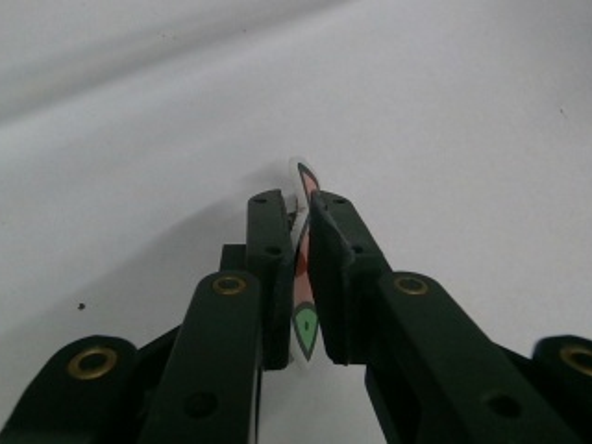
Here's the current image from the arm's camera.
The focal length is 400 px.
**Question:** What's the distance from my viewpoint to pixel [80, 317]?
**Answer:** 0.098m

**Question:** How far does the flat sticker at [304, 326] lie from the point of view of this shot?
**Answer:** 0.103m

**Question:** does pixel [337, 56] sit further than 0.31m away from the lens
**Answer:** no

